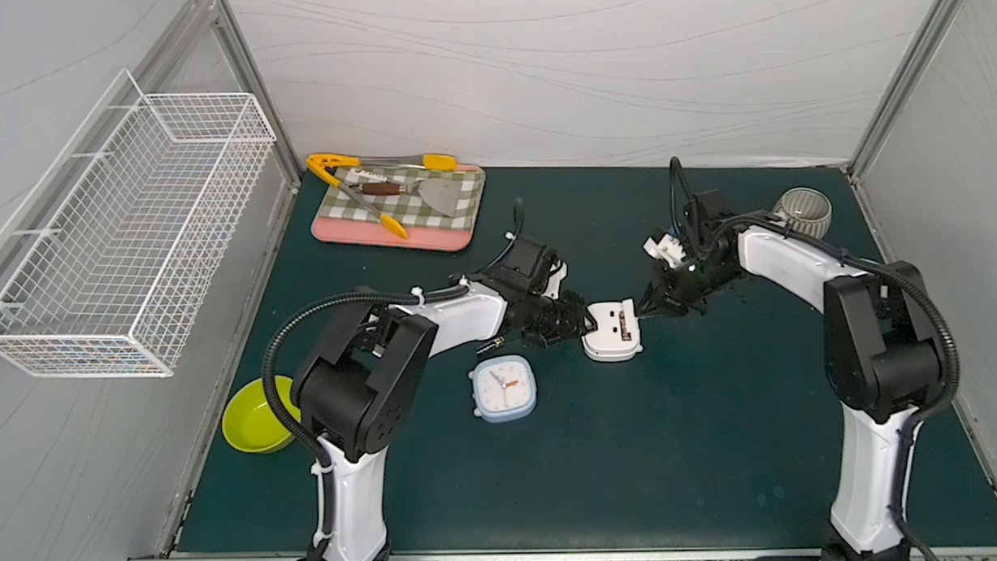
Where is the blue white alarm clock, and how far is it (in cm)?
(504, 389), 89.5 cm
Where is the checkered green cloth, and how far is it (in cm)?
(469, 215), 114.4 cm
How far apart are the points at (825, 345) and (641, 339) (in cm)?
40.2
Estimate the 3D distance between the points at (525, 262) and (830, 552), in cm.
49.6
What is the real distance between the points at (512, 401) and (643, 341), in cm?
23.7
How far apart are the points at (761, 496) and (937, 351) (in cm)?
38.0
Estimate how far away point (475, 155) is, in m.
1.264
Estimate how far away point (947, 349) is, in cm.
49.3
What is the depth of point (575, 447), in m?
0.889
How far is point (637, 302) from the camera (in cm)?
95.8
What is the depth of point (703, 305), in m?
0.917
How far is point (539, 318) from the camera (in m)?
0.843
